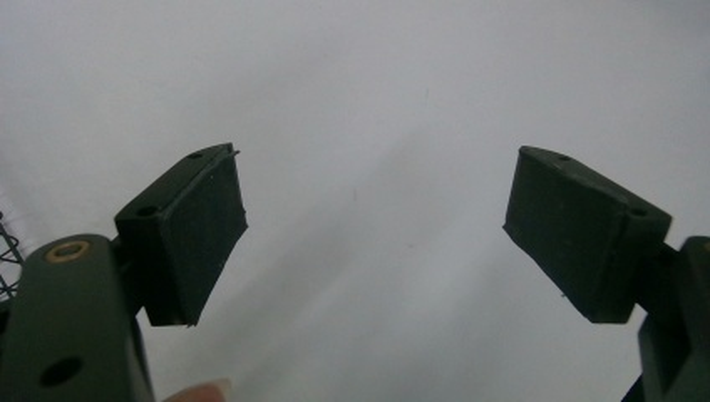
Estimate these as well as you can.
Query: Which of the surface at column 518, row 84 and the surface at column 221, row 108 is the camera farther from?
Result: surface at column 518, row 84
Query: which one is more distant the surface at column 612, row 133 or the surface at column 312, row 170
Result: surface at column 612, row 133
Query: Which one is more distant from the lens: the surface at column 461, row 340 or the surface at column 429, row 139?
Result: surface at column 429, row 139
Query: What's the camera's distance to the surface at column 695, row 206 (m)? Digits only.
Result: 0.178
Query: Can you measure the surface at column 518, row 84 to the surface at column 461, row 340 (m)? Digits only.
Result: 0.134
